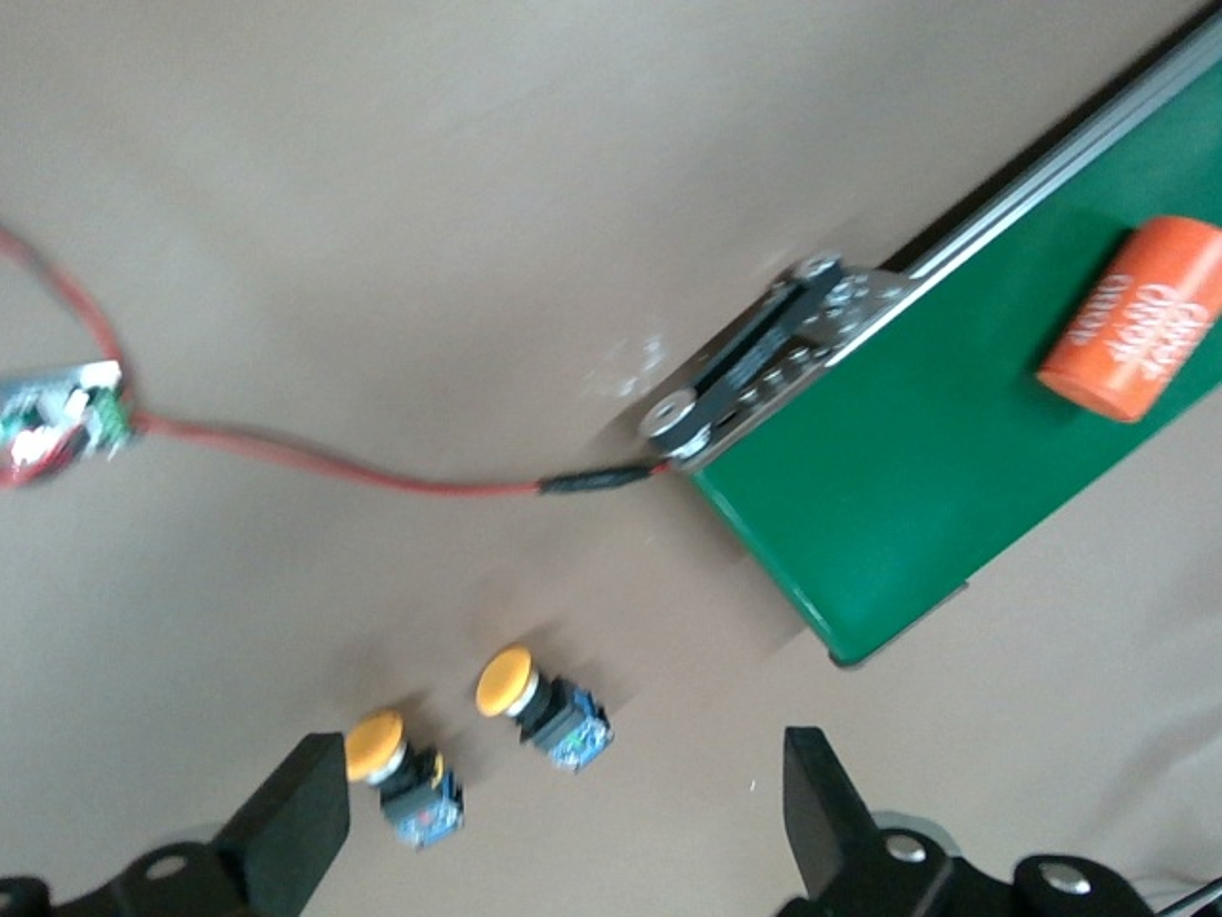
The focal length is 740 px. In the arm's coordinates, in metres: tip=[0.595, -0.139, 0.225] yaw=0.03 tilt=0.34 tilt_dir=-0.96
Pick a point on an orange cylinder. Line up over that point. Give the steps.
Orange cylinder: at (1142, 319)
Spot straight below the gripper: (506, 425)
Error right in the picture ≈ 0.269 m
Error up in the picture ≈ 0.057 m
Picture right, in the arm's axes = (cos(yaw), sin(yaw)) = (cos(0.03), sin(0.03)) = (1.000, 0.030)
Picture up, in the arm's axes = (-sin(yaw), cos(yaw)) = (-0.030, 1.000)
Move = error right × picture right + error up × picture up = 0.269 × (1.000, 0.030) + 0.057 × (-0.030, 1.000) = (0.267, 0.065) m
Target = tip + move = (0.595, -0.139) + (0.267, 0.065) = (0.862, -0.074) m
Length of the move = √(0.267² + 0.065²) = 0.275 m
Lined up before the move (within 0.02 m)? 0.275 ≥ 0.02, so no
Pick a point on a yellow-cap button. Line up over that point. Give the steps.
Yellow-cap button: at (371, 746)
Spot straight below the gripper: (506, 425)
Error right in the picture ≈ -0.087 m
Error up in the picture ≈ -0.168 m
Picture right, in the arm's axes = (cos(yaw), sin(yaw)) = (cos(0.03), sin(0.03)) = (1.000, 0.030)
Picture up, in the arm's axes = (-sin(yaw), cos(yaw)) = (-0.030, 1.000)
Move = error right × picture right + error up × picture up = -0.087 × (1.000, 0.030) + (-0.168) × (-0.030, 1.000) = (-0.082, -0.171) m
Target = tip + move = (0.595, -0.139) + (-0.082, -0.171) = (0.513, -0.310) m
Length of the move = √((-0.082)² + (-0.171)²) = 0.190 m
Lined up before the move (within 0.02 m)? 0.190 ≥ 0.02, so no
